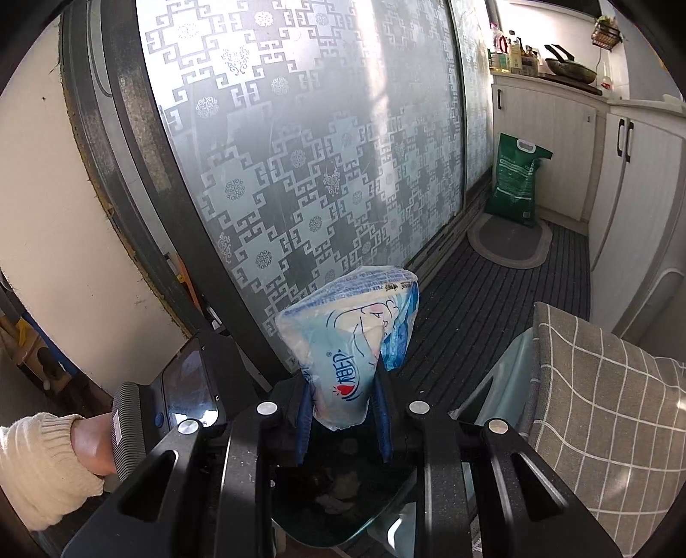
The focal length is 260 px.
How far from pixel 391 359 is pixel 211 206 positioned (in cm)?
29.0

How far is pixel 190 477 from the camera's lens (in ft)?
0.16

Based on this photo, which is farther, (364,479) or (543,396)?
(364,479)

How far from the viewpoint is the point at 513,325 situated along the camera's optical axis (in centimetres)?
67.9

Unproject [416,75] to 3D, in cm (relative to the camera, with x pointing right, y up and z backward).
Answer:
(18.0, 52.0, -46.3)

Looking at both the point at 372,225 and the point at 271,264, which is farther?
the point at 372,225

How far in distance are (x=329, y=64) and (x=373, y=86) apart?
0.12 meters

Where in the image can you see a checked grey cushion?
(608, 412)

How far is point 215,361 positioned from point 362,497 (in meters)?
0.50

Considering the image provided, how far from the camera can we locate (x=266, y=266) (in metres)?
0.39

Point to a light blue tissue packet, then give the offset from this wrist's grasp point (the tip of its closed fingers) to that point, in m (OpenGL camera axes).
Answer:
(343, 335), offset (-0.001, 0.018, 0.023)

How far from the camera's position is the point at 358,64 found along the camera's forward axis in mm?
345

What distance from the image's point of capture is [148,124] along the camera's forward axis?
0.18 m

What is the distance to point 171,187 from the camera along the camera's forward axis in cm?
23.7

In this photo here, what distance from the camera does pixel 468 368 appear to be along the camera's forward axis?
0.62 metres

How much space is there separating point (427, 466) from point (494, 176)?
1.44 m

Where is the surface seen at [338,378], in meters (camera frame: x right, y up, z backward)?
(-0.002, -0.038, -0.108)

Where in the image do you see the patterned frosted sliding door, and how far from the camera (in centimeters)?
(299, 142), 34.7 centimeters

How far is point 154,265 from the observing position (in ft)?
0.79

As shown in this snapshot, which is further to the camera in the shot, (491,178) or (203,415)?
(491,178)
